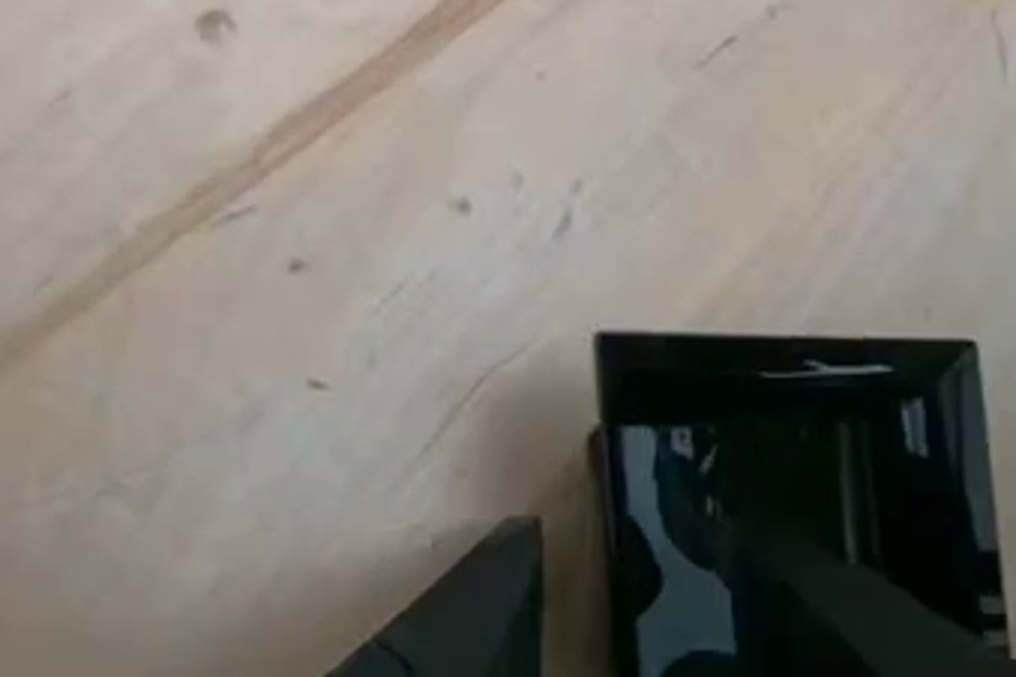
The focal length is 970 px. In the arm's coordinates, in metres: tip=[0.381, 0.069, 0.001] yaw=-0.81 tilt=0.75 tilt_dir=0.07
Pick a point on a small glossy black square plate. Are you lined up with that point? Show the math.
Small glossy black square plate: pixel (843, 492)
Spot straight below the gripper: (625, 554)
Offset right in the image ≈ 0.028 m
Offset up in the image ≈ 0.008 m
Image right, in the arm's axes = (cos(yaw), sin(yaw)) = (cos(-0.81), sin(-0.81)) = (0.689, -0.724)
Image up, in the arm's axes = (-sin(yaw), cos(yaw)) = (0.724, 0.689)
Move = offset right · image right + offset up · image up = 0.028 · (0.689, -0.724) + 0.008 · (0.724, 0.689) = (0.025, -0.015) m
New position = tip + move = (0.381, 0.069) + (0.025, -0.015) = (0.406, 0.054) m
Distance to move = √(0.025² + (-0.015)²) = 0.029 m
Lined up (within 0.02 m)? 0.029 ≥ 0.02, so no
